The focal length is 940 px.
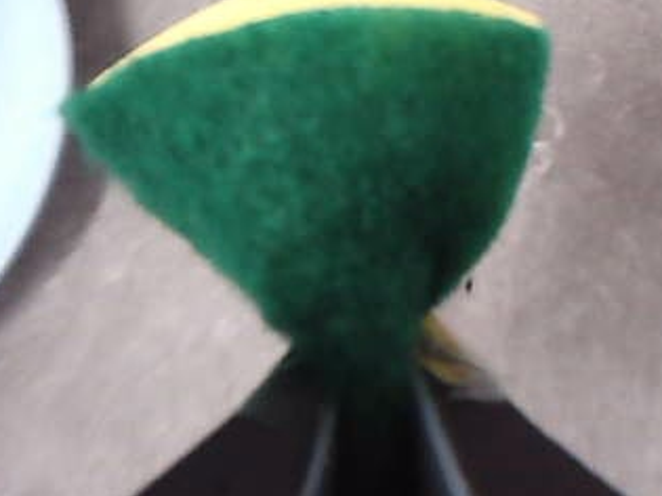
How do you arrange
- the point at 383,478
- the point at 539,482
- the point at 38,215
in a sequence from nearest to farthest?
the point at 539,482, the point at 383,478, the point at 38,215

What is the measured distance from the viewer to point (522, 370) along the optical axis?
27.7cm

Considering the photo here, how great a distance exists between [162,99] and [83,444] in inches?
1.49

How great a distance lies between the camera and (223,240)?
0.352 ft

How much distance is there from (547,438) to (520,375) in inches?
7.86

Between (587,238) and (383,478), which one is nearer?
(383,478)

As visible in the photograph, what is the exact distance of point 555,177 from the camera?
11.29 inches

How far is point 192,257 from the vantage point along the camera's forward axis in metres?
0.297

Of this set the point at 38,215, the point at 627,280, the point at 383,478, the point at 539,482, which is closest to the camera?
the point at 539,482

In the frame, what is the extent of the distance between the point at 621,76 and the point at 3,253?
0.196 m

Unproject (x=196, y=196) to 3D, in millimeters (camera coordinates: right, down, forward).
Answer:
(-15, -6, 108)

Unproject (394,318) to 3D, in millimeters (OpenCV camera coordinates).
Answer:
(7, 7, 102)

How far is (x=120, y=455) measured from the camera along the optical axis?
11.4 cm

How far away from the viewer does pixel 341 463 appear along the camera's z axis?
0.099 meters

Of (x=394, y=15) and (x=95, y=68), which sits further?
(x=95, y=68)

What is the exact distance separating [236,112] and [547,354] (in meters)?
0.193

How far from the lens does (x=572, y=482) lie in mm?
73

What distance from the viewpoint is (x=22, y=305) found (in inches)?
11.80

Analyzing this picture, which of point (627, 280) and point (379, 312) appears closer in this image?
point (379, 312)

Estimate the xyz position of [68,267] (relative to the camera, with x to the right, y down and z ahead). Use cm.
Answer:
(-8.1, 0.6, 30.1)

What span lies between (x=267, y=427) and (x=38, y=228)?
9.24 inches

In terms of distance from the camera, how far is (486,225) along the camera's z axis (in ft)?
0.373

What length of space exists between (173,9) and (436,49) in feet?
0.741
